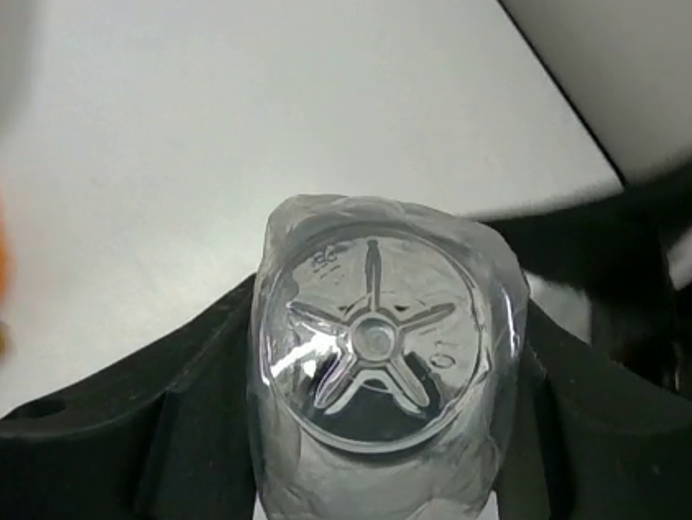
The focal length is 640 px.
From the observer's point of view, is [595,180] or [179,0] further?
[595,180]

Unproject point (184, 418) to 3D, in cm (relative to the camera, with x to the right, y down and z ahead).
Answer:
(-2.1, 2.1, 8.8)

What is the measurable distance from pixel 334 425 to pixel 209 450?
0.061ft

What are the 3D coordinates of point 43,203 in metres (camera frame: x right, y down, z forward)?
(-0.201, -0.038, 0.443)

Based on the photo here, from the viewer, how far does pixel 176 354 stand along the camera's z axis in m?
0.10

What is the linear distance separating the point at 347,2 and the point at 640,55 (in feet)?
1.04

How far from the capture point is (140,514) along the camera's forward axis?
0.244 feet

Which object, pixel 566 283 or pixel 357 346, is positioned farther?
pixel 566 283

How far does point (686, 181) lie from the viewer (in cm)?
25.2

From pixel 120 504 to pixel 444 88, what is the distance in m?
0.60

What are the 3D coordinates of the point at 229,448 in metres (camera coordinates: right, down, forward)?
(-0.019, 0.030, 0.108)

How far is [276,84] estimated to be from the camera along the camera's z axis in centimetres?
54.4

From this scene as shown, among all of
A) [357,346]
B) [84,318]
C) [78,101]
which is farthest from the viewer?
[78,101]

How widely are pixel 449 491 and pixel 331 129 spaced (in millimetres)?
478

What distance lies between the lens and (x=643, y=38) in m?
0.63

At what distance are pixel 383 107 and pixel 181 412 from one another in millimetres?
527

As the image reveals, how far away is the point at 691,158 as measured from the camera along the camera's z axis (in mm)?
254

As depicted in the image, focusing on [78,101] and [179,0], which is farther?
[179,0]

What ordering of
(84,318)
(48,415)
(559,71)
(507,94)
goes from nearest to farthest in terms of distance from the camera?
(48,415) < (84,318) < (507,94) < (559,71)

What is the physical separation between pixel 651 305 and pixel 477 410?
0.644 feet

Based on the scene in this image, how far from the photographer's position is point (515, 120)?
0.65m

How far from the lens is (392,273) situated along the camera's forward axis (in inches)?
4.22

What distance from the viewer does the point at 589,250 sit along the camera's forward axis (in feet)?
0.94
